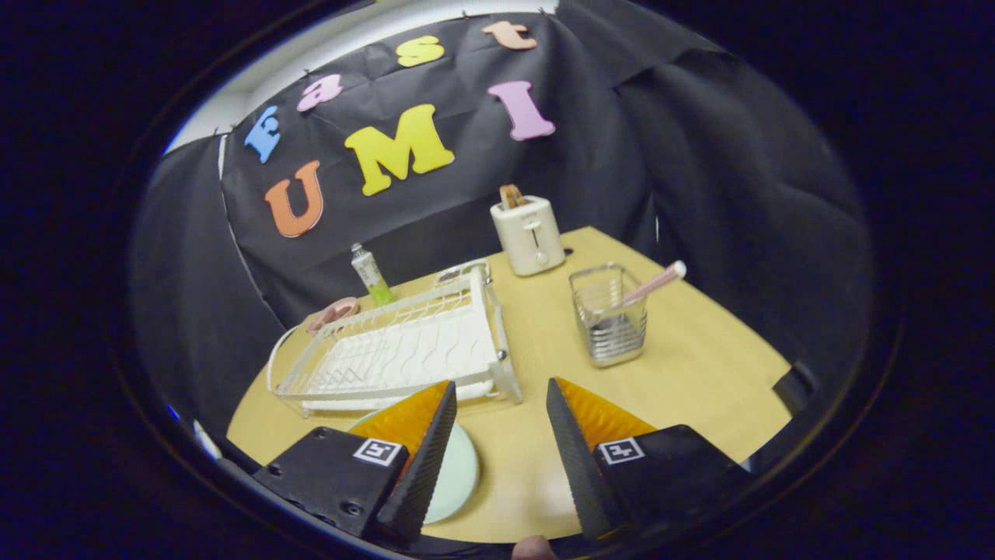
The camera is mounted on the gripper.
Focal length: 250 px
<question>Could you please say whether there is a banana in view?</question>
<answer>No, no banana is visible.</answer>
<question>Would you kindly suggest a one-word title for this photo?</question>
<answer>Kitchenware</answer>
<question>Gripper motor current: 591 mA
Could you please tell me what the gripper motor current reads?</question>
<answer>591 mA</answer>
<question>how wide would u say the cream toaster near (528, 233) is
I need it in cm. Digits only.</question>
<answer>13.3</answer>
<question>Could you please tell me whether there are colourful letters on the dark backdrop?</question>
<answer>Yes, there are colourful letters on the dark backdrop.</answer>
